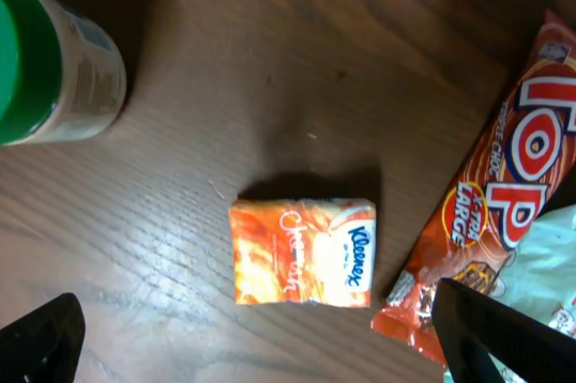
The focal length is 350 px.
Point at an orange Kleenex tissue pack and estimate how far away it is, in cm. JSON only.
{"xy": [303, 251], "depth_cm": 16.9}
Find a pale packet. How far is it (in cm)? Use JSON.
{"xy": [558, 266], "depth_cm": 16.1}
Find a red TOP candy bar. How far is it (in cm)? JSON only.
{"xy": [504, 183], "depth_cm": 15.8}
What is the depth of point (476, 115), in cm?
17.8
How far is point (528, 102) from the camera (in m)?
0.155
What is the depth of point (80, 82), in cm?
14.5
